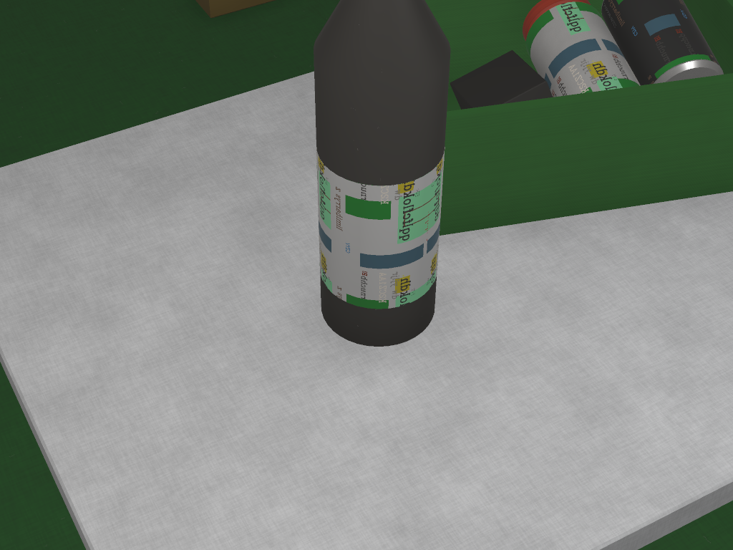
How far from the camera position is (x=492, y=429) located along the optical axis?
2.802 feet

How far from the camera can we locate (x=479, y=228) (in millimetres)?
1006

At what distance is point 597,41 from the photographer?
101.4 cm

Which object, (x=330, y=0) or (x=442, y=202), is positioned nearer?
(x=442, y=202)

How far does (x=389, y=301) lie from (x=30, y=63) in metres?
1.607

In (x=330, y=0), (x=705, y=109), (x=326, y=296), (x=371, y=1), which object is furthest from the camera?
(x=330, y=0)

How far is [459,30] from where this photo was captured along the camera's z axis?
110.3 cm

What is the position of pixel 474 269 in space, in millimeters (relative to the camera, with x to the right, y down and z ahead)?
(86, -4, 972)

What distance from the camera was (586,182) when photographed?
998 millimetres

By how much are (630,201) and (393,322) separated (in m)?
0.259

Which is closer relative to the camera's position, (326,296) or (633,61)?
(326,296)

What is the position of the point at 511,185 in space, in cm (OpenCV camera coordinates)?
(11.7, -7.2, 98.2)

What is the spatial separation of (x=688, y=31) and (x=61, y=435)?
1.940ft

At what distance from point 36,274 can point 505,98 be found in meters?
0.407

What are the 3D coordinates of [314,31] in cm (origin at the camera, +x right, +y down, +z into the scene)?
(-10.1, -47.4, 237.4)

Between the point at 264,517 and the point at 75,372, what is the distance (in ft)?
0.634

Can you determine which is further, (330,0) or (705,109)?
(330,0)

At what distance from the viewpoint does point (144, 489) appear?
815mm

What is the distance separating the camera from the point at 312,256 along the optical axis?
3.222 ft

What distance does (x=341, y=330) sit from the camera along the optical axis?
2.996ft

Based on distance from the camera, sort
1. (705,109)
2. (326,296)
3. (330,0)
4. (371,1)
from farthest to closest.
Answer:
(330,0) → (705,109) → (326,296) → (371,1)

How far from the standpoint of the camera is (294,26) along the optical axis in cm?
238.5

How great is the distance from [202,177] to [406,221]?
0.285 m
